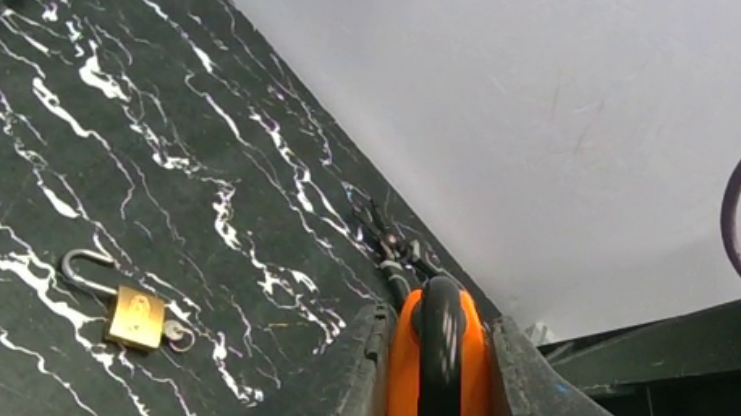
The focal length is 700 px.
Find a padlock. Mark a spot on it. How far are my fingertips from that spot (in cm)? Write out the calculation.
Where the fingertips would meet: at (438, 325), depth ~ 14.9 cm
Padlock: at (136, 314), depth ~ 43.2 cm
Ahead = object depth - fingertip depth = 43.2 - 14.9 = 28.3 cm
Right of the fingertips ~ -19.2 cm
Down from the fingertips ~ 2.8 cm
Total distance = sqrt(ahead**2 + right**2 + down**2) = sqrt(28.3**2 + (-19.2)**2 + 2.8**2) = 34.3 cm
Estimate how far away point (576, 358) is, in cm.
23.5
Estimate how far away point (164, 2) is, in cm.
64.3
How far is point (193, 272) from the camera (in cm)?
49.9
